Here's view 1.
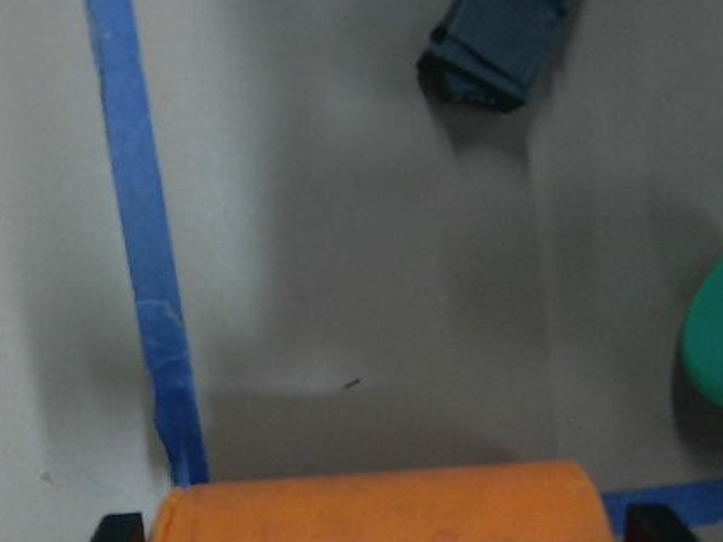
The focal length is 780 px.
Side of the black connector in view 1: right.
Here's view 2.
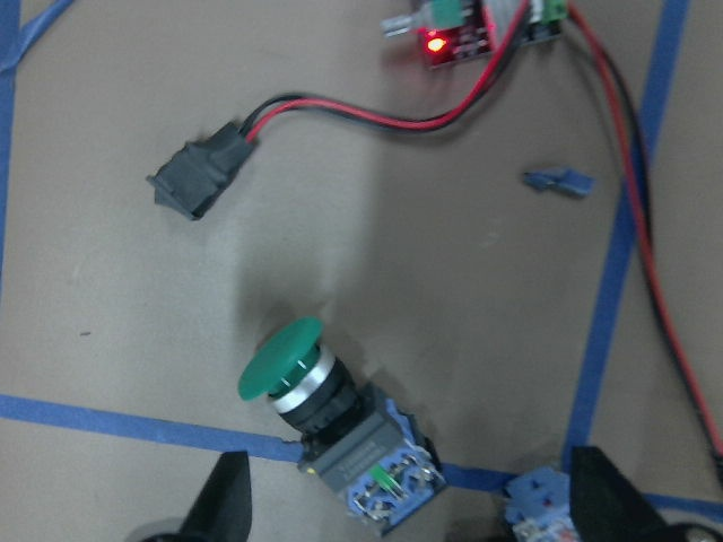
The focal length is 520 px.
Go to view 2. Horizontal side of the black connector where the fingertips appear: right
